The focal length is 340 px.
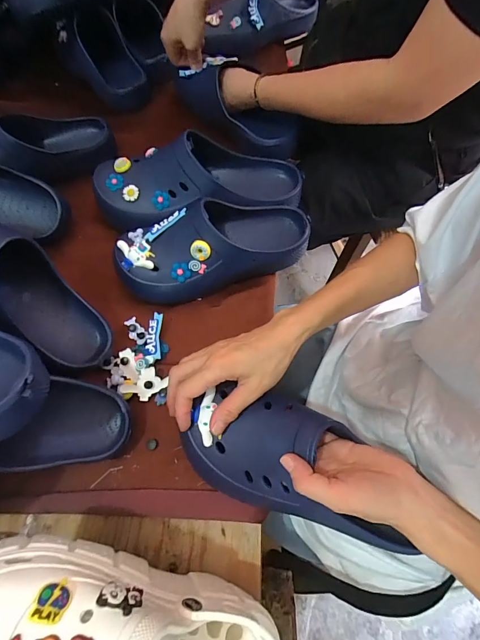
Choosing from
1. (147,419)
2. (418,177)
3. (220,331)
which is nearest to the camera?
(147,419)

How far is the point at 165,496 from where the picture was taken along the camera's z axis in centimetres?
37.5

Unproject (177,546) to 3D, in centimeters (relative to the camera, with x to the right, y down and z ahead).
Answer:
(-6.6, 23.8, 36.1)

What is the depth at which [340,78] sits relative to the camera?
1.427ft

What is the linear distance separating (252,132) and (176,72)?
0.649ft

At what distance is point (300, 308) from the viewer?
1.154ft

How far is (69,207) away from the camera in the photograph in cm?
55.6

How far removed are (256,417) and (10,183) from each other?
0.475 meters

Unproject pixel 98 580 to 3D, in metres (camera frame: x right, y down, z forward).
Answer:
(-0.102, 0.187, 0.248)

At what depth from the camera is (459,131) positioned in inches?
19.92

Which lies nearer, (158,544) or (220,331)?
(158,544)

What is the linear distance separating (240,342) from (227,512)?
186 millimetres

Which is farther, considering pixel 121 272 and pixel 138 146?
pixel 138 146

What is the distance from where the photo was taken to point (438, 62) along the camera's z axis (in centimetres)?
37.3

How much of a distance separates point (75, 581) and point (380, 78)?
58.6 cm

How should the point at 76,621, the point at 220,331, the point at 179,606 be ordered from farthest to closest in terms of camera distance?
the point at 220,331 > the point at 179,606 > the point at 76,621

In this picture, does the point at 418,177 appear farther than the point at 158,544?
Yes

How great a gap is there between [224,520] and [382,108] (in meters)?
0.530

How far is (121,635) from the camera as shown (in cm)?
21.3

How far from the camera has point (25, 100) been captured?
0.698m

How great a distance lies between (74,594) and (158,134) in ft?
2.183

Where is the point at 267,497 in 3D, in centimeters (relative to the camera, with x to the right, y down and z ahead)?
(2.6, 16.9, 32.7)

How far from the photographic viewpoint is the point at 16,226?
0.497 metres
